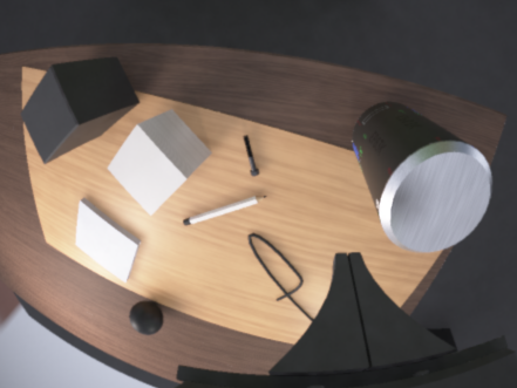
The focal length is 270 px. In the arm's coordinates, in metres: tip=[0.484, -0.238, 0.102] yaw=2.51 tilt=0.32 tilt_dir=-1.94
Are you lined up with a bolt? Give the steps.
Bolt: pixel (251, 158)
Where the gripper would land: (330, 150)
Error right in the picture: about -0.071 m
Error up in the picture: about -0.008 m
Picture right, in the arm's axes = (cos(yaw), sin(yaw)) = (cos(2.51), sin(2.51)) = (-0.807, 0.590)
Picture up, in the arm's axes = (-sin(yaw), cos(yaw)) = (-0.590, -0.807)
Move = error right * picture right + error up * picture up = -0.071 * (-0.807, 0.590) + (-0.008) * (-0.590, -0.807) = (0.062, -0.035) m
Goal = tip + move = (0.484, -0.238) + (0.062, -0.035) = (0.546, -0.273) m
Length of the move = sqrt(0.062^2 + (-0.035)^2) = 0.071 m
Lined up (within 0.02 m)? 0.071 >= 0.02, so no
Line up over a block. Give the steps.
Block: pixel (157, 160)
Where the gripper would land: (330, 150)
Error right in the picture: about -0.135 m
Error up in the picture: about 0.009 m (as if seen from straight overhead; perspective puts the point's pixel below the landing spot)
Picture right, in the arm's axes = (cos(yaw), sin(yaw)) = (cos(2.51), sin(2.51)) = (-0.807, 0.590)
Picture up, in the arm's axes = (-sin(yaw), cos(yaw)) = (-0.590, -0.807)
Move = error right * picture right + error up * picture up = -0.135 * (-0.807, 0.590) + 0.009 * (-0.590, -0.807) = (0.104, -0.087) m
Goal = tip + move = (0.484, -0.238) + (0.104, -0.087) = (0.588, -0.325) m
Length of the move = sqrt(0.104^2 + (-0.087)^2) = 0.136 m
Lined up already (within 0.02 m)? 0.136 >= 0.02, so no
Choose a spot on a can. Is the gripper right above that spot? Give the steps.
Can: pixel (420, 177)
Where the gripper would land: (330, 150)
Error right in the picture: about 0.034 m
Error up in the picture: about 0.031 m (as if seen from straight overhead; perspective puts the point's pixel below the landing spot)
Picture right, in the arm's axes = (cos(yaw), sin(yaw)) = (cos(2.51), sin(2.51)) = (-0.807, 0.590)
Picture up, in the arm's axes = (-sin(yaw), cos(yaw)) = (-0.590, -0.807)
Move = error right * picture right + error up * picture up = 0.034 * (-0.807, 0.590) + 0.031 * (-0.590, -0.807) = (-0.046, -0.005) m
Goal = tip + move = (0.484, -0.238) + (-0.046, -0.005) = (0.438, -0.243) m
Length of the move = sqrt((-0.046)^2 + (-0.005)^2) = 0.046 m
Lined up (within 0.02 m)? 0.046 >= 0.02, so no
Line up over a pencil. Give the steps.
Pencil: pixel (223, 210)
Where the gripper would land: (330, 150)
Error right in the picture: about -0.104 m
Error up in the picture: about -0.065 m
Picture right, in the arm's axes = (cos(yaw), sin(yaw)) = (cos(2.51), sin(2.51)) = (-0.807, 0.590)
Picture up, in the arm's axes = (-sin(yaw), cos(yaw)) = (-0.590, -0.807)
Move = error right * picture right + error up * picture up = -0.104 * (-0.807, 0.590) + (-0.065) * (-0.590, -0.807) = (0.122, -0.009) m
Goal = tip + move = (0.484, -0.238) + (0.122, -0.009) = (0.606, -0.247) m
Length of the move = sqrt(0.122^2 + (-0.009)^2) = 0.122 m
Lined up already (within 0.02 m)? 0.122 >= 0.02, so no
